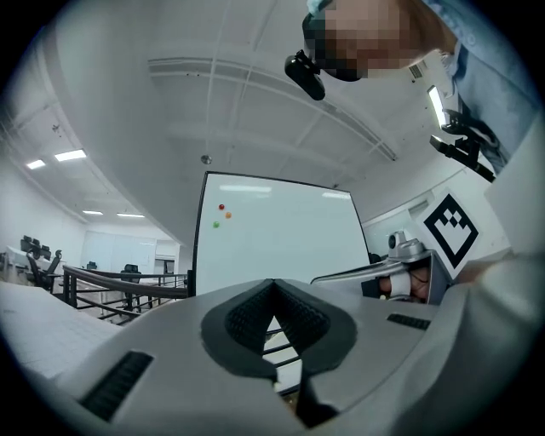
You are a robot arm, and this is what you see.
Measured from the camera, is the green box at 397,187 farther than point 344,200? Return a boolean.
I don't see a green box.
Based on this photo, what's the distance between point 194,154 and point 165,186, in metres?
Approximately 0.93 m
